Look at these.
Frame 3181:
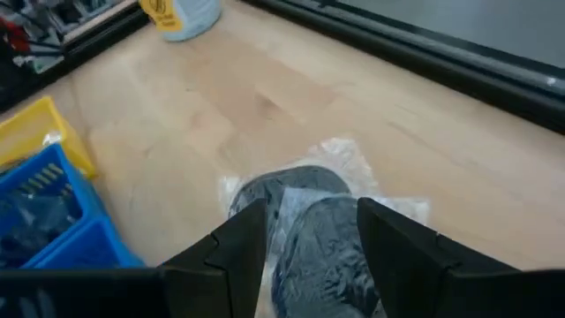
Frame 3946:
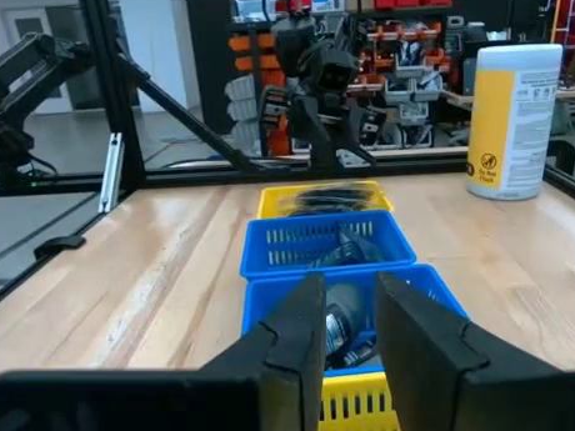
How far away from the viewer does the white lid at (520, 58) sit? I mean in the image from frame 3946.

The distance from the camera to the white lid at (520, 58) is 50.7 cm.

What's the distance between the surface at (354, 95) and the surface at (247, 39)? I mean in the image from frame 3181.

The 3D distance between the surface at (354, 95) and the surface at (247, 39) comes to 19.5 cm.

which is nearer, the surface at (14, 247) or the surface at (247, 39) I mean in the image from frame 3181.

Of the surface at (247, 39) and the surface at (14, 247), the one nearer the lens is the surface at (14, 247).

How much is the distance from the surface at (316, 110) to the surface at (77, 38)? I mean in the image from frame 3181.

The actual distance between the surface at (316, 110) and the surface at (77, 38) is close to 49.8 cm.

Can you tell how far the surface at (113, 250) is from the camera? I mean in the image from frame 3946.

In camera coordinates, the surface at (113, 250) has a depth of 53.8 cm.

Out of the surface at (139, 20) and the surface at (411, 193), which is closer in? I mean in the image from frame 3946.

Between the surface at (139, 20) and the surface at (411, 193), the lens is nearest to the surface at (411, 193).

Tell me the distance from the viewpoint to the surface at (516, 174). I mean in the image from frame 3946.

The distance between the lens and the surface at (516, 174) is 56.2 cm.

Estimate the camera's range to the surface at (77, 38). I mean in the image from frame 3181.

The range from the camera to the surface at (77, 38) is 50.9 cm.

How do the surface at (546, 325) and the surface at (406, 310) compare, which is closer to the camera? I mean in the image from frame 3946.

Of the surface at (546, 325) and the surface at (406, 310), the camera is closer to the surface at (406, 310).

